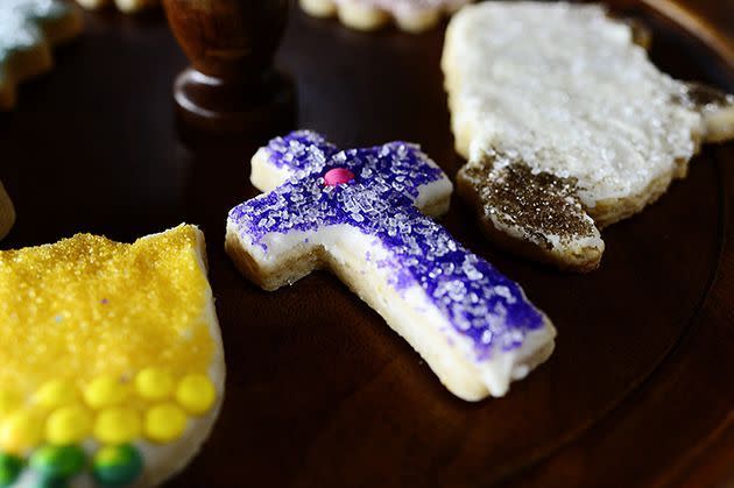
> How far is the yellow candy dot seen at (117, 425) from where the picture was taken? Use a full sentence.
In camera coordinates, the yellow candy dot seen at (117, 425) has a depth of 23.7cm.
